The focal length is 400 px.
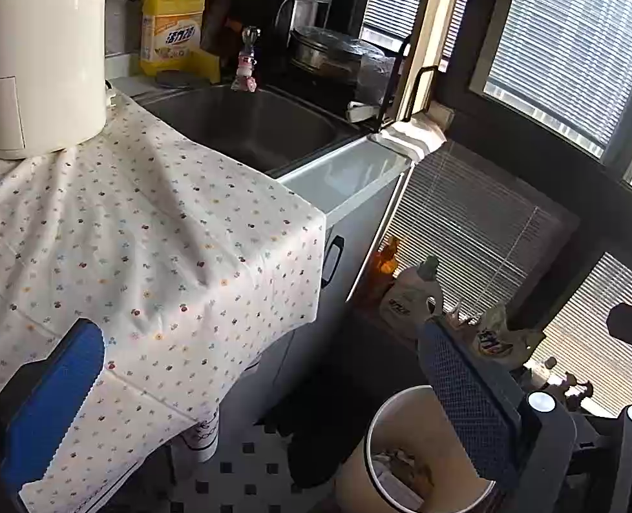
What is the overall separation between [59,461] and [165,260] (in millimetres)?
241

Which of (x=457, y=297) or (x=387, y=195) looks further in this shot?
(x=457, y=297)

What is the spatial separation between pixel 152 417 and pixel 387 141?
608 mm

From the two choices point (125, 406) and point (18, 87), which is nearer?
point (125, 406)

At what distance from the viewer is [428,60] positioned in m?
0.693

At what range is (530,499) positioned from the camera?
0.175 ft

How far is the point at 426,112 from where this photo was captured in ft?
2.794

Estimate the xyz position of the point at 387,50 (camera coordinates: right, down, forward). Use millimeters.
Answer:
(195, -510, 896)

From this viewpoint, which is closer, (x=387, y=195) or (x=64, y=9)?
(x=64, y=9)

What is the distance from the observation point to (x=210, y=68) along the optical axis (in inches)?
29.69

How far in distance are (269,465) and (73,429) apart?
95.8 centimetres

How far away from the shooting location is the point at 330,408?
1307mm

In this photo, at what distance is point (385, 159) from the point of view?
68.0 centimetres

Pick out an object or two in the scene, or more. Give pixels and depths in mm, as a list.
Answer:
- white air fryer (39,61): 363 mm
- floral cloth (52,248): 356 mm
- steel sink (252,126): 834 mm

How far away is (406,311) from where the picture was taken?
108.6 centimetres

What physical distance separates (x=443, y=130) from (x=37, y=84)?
0.811m

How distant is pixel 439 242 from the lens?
1.053 metres

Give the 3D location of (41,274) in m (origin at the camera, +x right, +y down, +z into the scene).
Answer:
(-0.271, 0.026, 0.328)
